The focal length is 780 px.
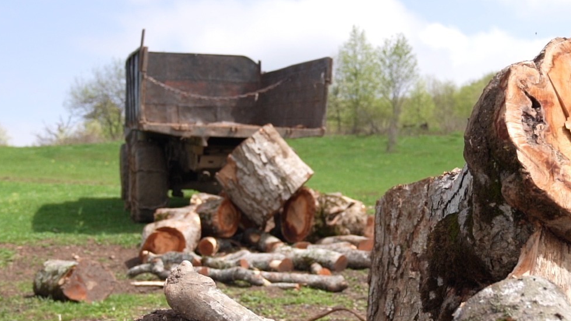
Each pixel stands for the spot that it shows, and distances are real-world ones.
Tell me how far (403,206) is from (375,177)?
21.8 metres

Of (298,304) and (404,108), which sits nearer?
(298,304)

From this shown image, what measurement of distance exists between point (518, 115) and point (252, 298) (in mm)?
5228

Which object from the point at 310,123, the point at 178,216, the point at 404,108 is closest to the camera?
the point at 178,216

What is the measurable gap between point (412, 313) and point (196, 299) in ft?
3.40

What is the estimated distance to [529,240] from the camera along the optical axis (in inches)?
114

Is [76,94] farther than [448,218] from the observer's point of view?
Yes

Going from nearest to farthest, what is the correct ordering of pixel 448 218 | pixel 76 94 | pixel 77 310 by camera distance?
pixel 448 218 < pixel 77 310 < pixel 76 94

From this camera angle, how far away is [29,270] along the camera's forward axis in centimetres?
969

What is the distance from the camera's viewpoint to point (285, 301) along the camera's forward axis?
301 inches

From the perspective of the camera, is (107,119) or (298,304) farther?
(107,119)

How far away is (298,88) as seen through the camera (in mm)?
13679

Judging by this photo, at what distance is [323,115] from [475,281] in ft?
30.4

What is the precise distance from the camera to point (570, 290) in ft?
9.02

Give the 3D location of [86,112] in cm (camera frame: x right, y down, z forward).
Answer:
(-1291, -313, 5322)

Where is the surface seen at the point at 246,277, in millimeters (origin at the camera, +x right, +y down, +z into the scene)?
(-423, 1275, 8596)

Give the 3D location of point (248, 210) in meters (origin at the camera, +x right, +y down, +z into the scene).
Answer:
(-0.50, 0.70, 10.94)

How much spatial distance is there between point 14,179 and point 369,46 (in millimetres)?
23264

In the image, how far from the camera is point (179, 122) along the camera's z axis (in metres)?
15.3

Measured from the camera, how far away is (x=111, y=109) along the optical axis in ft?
173

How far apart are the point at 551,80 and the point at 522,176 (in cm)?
49

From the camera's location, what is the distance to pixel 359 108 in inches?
1708

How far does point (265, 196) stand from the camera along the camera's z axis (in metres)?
10.8
